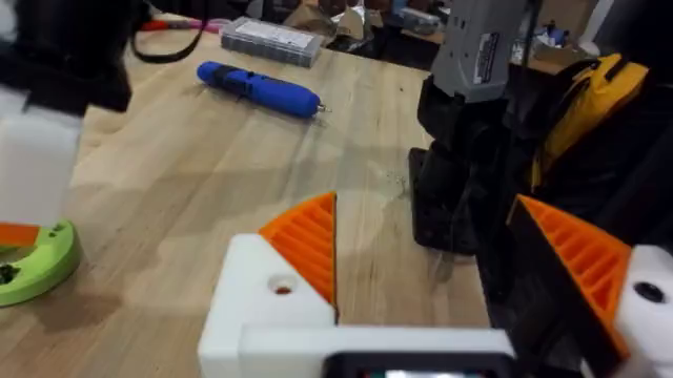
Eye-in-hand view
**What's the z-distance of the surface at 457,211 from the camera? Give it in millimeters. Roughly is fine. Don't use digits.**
four hundred twenty-five millimetres

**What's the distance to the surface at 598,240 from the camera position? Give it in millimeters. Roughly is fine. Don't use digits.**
one hundred sixty-seven millimetres

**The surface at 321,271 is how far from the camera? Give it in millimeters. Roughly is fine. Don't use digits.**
one hundred forty-three millimetres

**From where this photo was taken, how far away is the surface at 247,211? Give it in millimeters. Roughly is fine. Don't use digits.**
four hundred thirteen millimetres

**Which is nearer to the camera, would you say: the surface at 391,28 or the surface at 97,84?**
the surface at 97,84

